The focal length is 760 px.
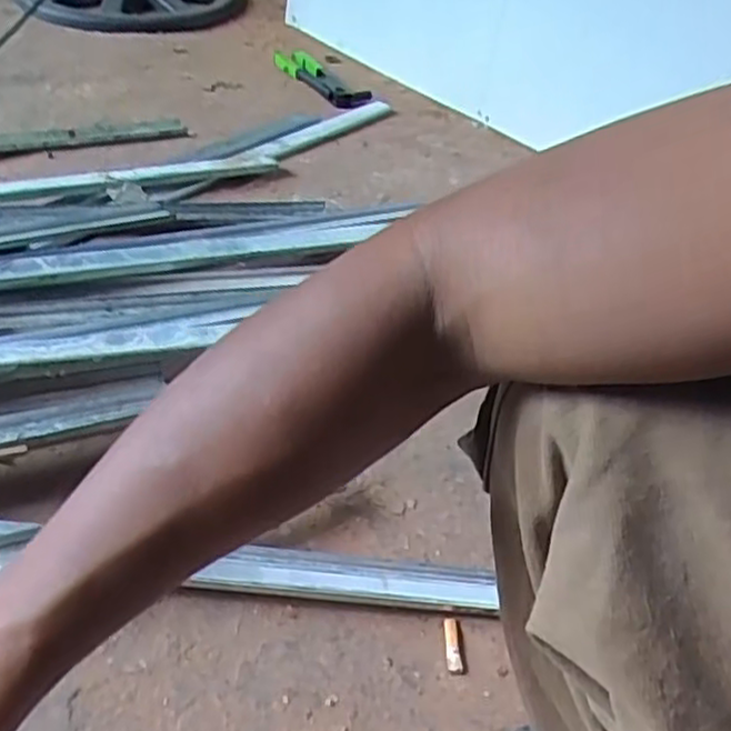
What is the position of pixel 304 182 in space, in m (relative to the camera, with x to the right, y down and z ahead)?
(-0.094, -0.283, 1.175)

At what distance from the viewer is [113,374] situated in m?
0.764

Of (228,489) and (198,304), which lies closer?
(228,489)

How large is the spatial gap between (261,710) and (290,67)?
1.201 meters

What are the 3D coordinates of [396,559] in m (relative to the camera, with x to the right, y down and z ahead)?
(0.027, 0.169, 0.663)

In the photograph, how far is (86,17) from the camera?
1538 mm

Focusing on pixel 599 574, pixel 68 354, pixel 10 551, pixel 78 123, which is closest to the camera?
pixel 599 574

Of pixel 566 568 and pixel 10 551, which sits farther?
pixel 10 551

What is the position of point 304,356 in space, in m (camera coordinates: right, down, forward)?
(-0.021, -0.003, 0.264)

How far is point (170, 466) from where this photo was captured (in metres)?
0.277

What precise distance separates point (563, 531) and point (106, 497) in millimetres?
167

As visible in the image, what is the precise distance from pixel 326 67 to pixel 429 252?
1269 mm

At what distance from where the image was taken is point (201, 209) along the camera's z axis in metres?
1.024

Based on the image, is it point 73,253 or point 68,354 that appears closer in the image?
point 68,354

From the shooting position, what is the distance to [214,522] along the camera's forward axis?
0.930 feet

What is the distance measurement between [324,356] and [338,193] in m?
0.903

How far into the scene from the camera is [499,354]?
25.3 cm

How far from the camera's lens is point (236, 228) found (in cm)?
98.6

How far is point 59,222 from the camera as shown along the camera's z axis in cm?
96.6

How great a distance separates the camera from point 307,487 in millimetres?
294

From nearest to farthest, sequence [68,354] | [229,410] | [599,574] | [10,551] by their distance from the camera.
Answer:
[599,574] < [229,410] < [10,551] < [68,354]

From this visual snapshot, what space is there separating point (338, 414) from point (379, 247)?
0.061 m

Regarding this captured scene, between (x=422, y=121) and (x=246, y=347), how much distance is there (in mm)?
1168
